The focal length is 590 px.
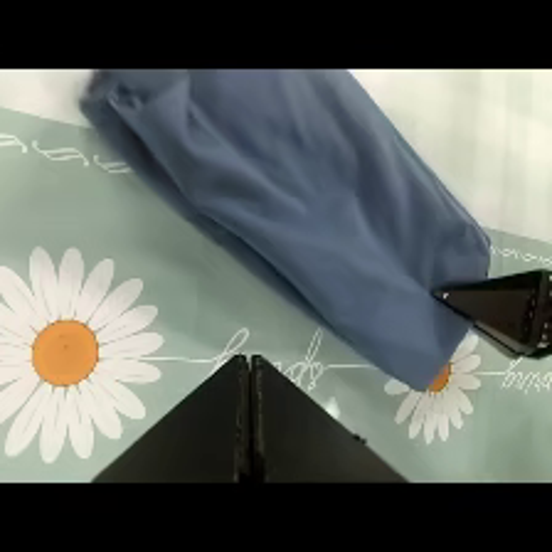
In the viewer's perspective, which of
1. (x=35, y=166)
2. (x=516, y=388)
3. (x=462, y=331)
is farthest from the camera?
(x=516, y=388)

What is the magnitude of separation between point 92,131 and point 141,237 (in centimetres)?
6.9

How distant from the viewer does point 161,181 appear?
375mm

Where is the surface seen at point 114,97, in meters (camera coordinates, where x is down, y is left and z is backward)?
(-0.114, 0.086, -0.357)

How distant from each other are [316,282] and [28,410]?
0.200 m

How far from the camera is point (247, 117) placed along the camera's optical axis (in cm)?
39.8

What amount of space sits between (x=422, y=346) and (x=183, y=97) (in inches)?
9.44

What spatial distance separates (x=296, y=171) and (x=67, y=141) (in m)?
0.156

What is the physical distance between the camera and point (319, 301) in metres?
0.418

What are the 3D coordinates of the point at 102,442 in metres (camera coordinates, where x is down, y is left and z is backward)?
(0.093, 0.091, -0.349)

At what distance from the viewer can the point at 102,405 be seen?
0.350 meters

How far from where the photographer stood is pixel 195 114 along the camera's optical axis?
1.248 ft

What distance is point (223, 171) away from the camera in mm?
380

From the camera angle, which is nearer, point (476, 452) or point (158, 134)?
point (158, 134)

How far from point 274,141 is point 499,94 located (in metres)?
0.283

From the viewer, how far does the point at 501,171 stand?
1.858ft

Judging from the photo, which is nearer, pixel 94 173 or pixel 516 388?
pixel 94 173

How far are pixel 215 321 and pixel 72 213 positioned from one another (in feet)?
0.377

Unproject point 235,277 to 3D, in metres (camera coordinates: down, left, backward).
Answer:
(-0.006, 0.015, -0.403)

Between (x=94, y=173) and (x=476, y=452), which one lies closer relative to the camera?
(x=94, y=173)

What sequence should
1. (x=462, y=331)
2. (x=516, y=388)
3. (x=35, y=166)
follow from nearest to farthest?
1. (x=35, y=166)
2. (x=462, y=331)
3. (x=516, y=388)

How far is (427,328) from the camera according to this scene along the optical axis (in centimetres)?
43.0

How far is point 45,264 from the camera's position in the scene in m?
0.335
